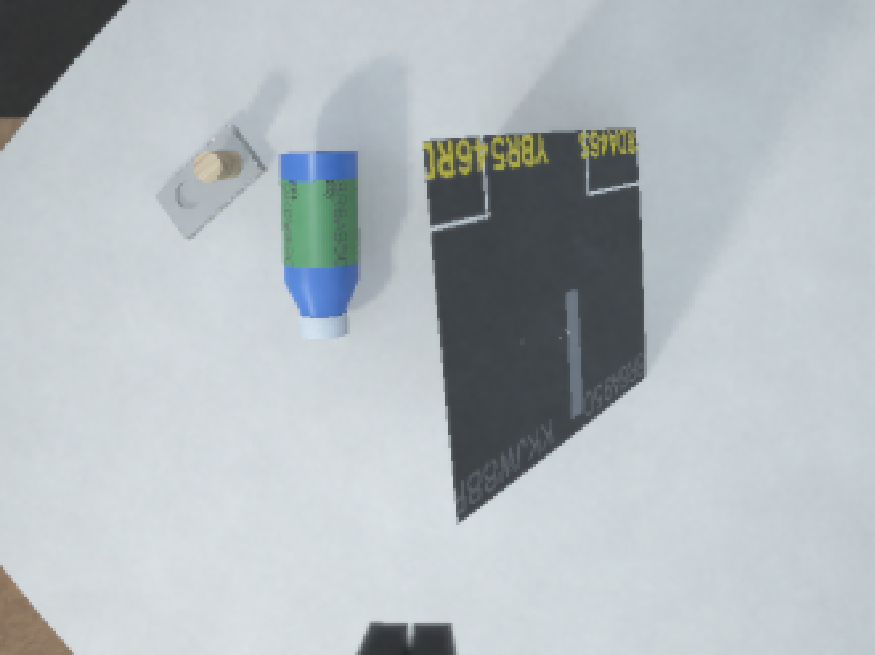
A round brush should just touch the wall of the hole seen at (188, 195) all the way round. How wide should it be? 2 cm
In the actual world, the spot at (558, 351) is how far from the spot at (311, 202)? 16 cm
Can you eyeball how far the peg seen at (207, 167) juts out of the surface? 3 cm
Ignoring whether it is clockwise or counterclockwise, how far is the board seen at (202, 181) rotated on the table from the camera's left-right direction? 38°
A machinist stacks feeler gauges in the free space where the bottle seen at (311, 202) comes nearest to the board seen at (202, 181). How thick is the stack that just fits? 2 cm
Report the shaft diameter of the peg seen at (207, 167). 2 cm
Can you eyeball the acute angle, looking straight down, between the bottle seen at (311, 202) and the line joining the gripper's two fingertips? 88°
